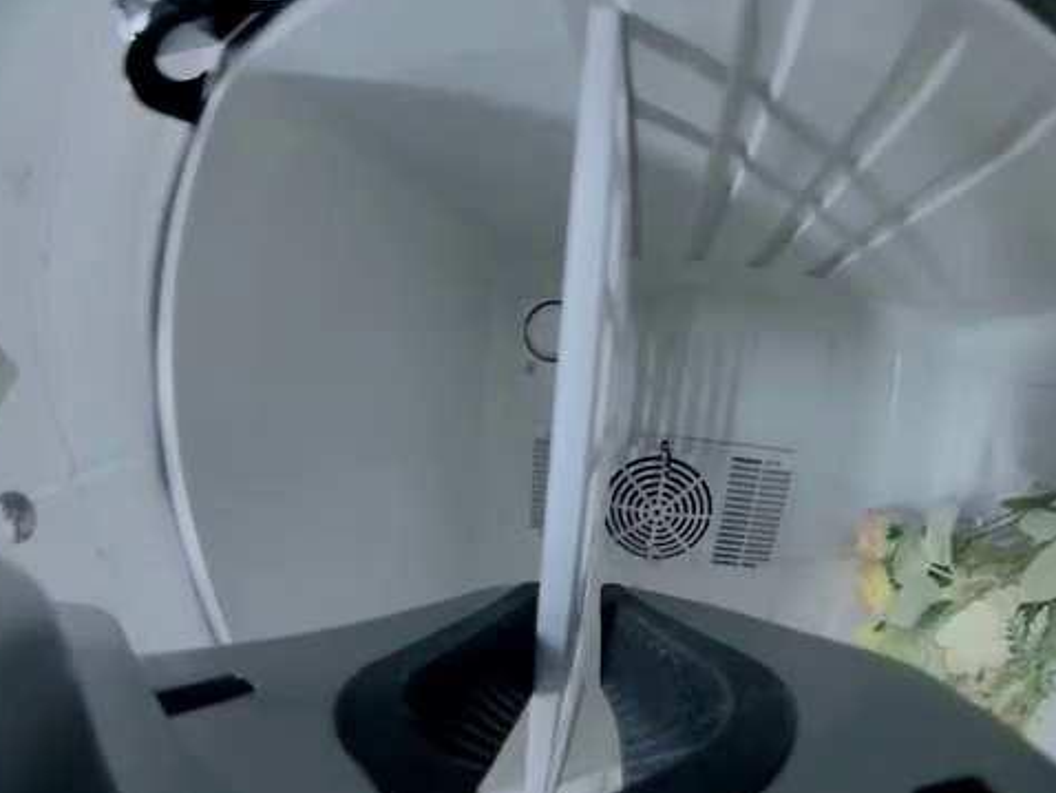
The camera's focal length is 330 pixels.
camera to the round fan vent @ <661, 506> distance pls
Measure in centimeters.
24.0 cm.

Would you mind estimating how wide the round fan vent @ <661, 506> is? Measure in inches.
3.2 in.

